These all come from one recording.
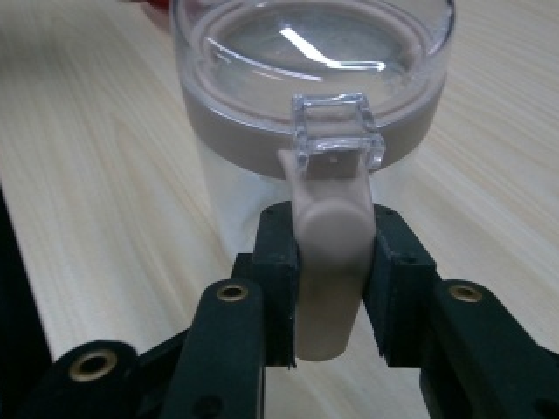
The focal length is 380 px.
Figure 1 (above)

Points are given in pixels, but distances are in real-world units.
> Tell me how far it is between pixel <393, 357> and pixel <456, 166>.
0.162 m.
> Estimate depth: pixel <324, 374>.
0.145 m.
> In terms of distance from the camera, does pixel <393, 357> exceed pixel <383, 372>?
No.
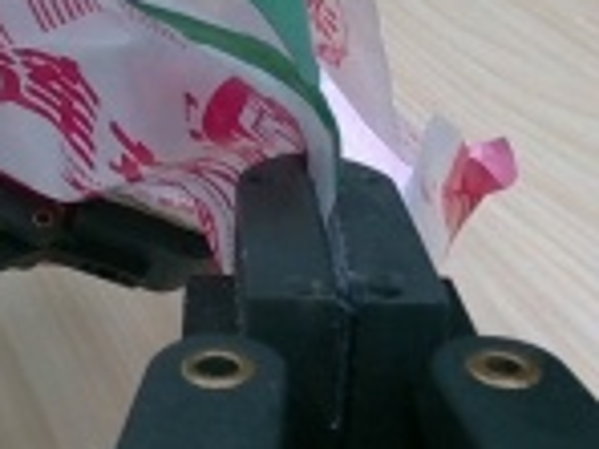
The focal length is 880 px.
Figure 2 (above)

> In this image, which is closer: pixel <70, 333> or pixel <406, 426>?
Pixel <406, 426>.
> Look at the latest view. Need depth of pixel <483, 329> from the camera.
0.312 m.
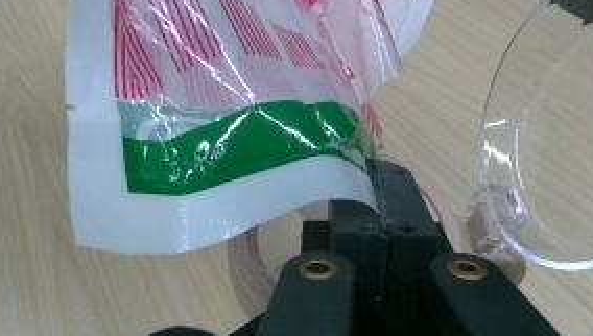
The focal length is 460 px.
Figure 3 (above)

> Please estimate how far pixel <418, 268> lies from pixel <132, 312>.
0.186 m.
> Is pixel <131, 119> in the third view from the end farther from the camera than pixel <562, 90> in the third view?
Yes.
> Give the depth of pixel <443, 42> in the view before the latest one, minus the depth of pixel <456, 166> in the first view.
0.223 m.
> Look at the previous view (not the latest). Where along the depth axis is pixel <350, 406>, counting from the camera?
0.083 m.
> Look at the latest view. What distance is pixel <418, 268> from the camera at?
0.080 m.
